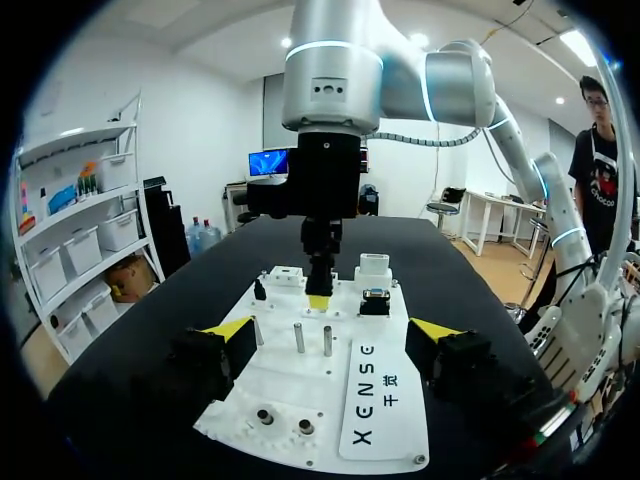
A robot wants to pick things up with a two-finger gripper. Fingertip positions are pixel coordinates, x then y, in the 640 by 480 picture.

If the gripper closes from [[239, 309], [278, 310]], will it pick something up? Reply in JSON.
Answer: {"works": false, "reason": "misses"}

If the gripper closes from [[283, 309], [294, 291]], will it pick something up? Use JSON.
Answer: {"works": false, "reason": "misses"}

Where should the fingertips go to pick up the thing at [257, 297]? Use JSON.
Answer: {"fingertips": [[255, 310], [266, 289]]}

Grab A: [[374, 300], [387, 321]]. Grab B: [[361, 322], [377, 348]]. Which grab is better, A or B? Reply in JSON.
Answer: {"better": "A", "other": "misses"}

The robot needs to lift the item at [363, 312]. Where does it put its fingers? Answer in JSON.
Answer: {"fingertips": [[354, 303], [395, 317]]}

